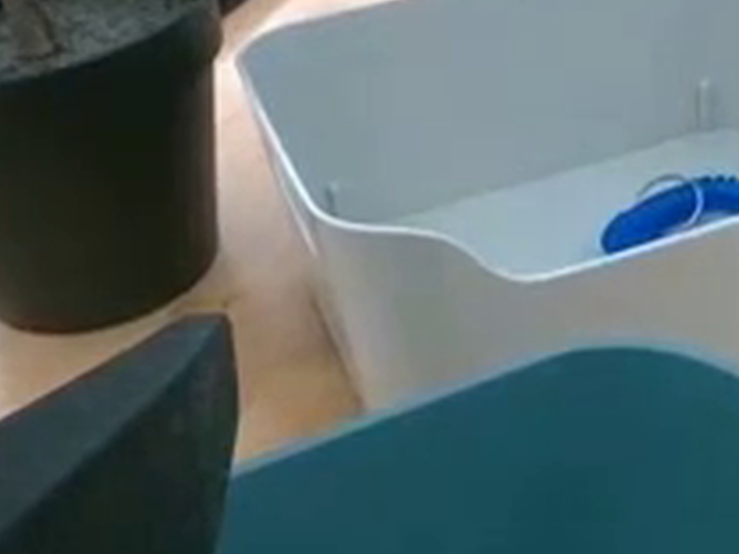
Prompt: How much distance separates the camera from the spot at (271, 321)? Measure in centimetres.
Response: 38

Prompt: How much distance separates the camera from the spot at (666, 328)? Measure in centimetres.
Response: 30

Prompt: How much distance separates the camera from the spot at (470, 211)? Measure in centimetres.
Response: 41

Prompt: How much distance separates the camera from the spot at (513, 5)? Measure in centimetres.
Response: 38

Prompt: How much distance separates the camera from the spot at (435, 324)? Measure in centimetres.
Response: 28

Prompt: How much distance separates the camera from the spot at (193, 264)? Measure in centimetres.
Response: 40

